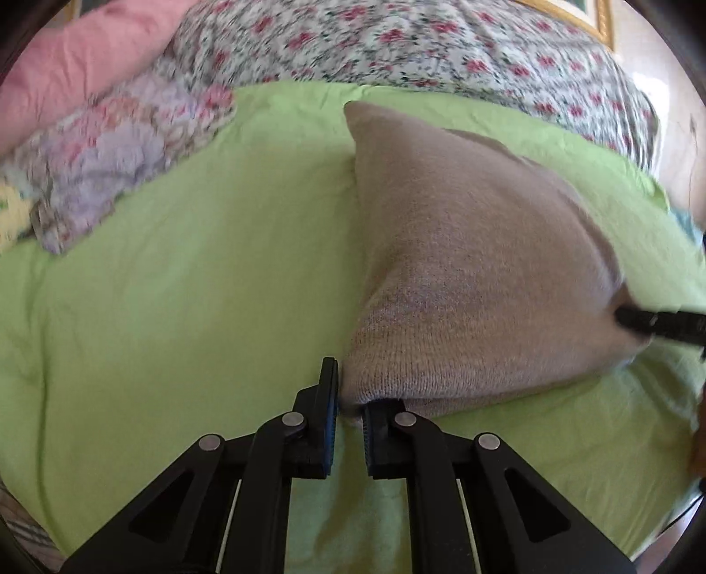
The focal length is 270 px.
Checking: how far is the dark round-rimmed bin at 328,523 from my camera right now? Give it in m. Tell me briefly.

I'd need a view that shows the dark round-rimmed bin, and this one doesn't.

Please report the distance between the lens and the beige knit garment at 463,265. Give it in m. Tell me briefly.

Looks like 0.116 metres.

